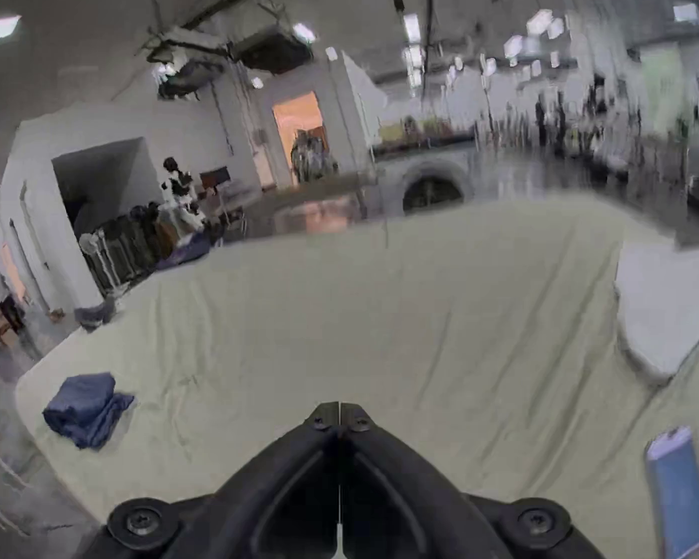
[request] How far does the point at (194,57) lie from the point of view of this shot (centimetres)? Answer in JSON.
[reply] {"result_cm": 395.4}
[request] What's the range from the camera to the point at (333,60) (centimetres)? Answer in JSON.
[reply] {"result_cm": 506.6}
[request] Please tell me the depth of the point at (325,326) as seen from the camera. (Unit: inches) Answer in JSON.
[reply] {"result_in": 20.3}
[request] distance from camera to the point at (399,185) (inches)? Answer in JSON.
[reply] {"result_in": 59.7}
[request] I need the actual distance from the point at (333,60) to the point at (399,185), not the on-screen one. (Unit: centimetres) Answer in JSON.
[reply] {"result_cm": 560.0}
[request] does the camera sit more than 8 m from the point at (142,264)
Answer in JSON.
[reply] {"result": false}
